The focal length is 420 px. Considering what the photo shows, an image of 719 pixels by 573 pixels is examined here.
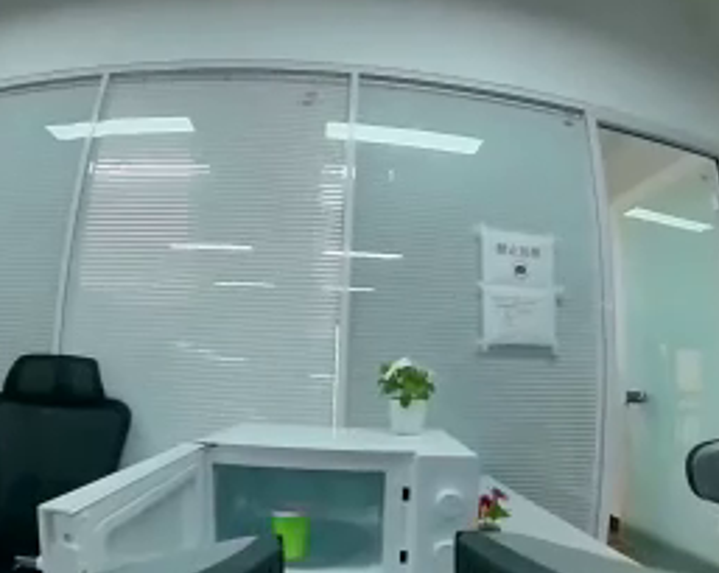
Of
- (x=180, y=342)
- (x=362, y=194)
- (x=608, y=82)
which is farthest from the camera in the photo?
(x=608, y=82)

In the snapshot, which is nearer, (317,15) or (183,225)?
(183,225)

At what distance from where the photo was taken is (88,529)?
0.295 metres

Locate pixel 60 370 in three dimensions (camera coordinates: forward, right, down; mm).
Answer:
(1304, -1066, 278)

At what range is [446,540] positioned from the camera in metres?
0.565

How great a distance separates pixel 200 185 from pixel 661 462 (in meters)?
2.534

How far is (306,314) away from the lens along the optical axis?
158.2 cm

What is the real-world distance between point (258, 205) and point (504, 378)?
119.7 cm

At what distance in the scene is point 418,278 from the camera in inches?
65.05

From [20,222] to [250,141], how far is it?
1.043 meters

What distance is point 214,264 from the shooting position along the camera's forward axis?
1583 mm

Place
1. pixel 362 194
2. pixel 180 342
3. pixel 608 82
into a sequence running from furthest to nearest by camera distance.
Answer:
pixel 608 82, pixel 362 194, pixel 180 342

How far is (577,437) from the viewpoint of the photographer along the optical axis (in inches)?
62.65

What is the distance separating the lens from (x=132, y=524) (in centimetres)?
38.5

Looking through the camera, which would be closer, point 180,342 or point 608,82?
point 180,342

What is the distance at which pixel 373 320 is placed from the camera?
1600 millimetres

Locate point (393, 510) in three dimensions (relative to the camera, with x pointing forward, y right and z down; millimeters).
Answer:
(615, 53, 356)

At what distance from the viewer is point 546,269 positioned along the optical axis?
171.6cm

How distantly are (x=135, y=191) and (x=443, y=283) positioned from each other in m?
1.298

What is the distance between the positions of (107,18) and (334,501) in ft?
7.731

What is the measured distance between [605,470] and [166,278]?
6.523 feet

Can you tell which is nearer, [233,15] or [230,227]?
[230,227]

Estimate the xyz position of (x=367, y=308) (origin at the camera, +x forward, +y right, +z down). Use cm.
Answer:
(160.6, 3.2, 8.4)
